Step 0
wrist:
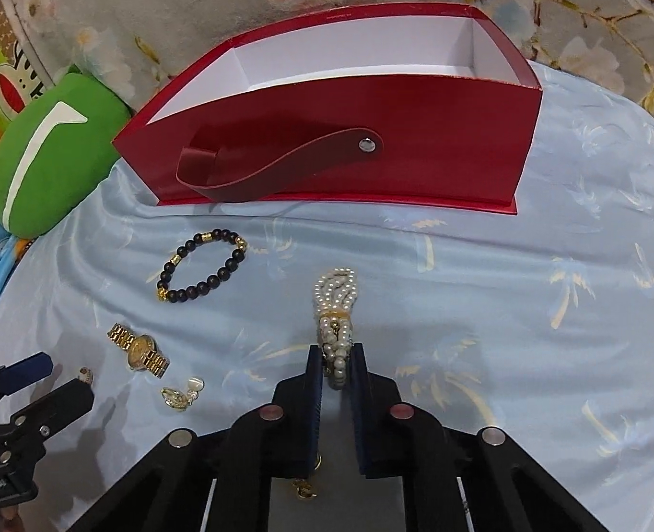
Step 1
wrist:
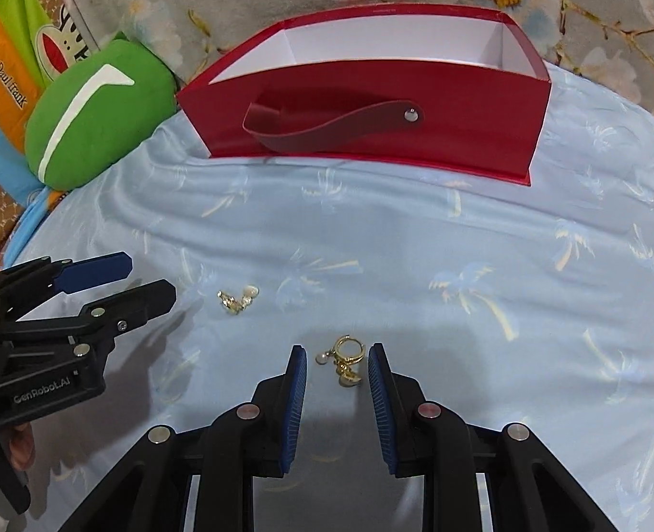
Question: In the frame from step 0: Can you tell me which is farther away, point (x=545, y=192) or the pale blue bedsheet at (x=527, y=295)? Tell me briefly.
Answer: Probably point (x=545, y=192).

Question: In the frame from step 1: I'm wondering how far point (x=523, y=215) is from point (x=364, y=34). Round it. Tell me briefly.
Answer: approx 35 cm

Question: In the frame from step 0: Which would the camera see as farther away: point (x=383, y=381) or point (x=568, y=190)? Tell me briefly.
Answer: Point (x=568, y=190), I'd say.

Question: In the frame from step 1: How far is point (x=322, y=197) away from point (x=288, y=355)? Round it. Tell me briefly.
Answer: About 12 cm.

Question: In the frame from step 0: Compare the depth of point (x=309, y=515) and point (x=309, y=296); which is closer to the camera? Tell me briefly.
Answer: Point (x=309, y=515) is the nearer one.

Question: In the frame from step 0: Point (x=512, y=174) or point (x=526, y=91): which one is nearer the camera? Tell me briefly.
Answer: The closer one is point (x=526, y=91).

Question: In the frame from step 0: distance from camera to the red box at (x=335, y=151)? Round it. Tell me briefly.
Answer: The red box at (x=335, y=151) sits about 17 cm away.

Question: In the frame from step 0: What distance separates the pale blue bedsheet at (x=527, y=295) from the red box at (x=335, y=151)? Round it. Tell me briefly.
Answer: That's roughly 14 cm.

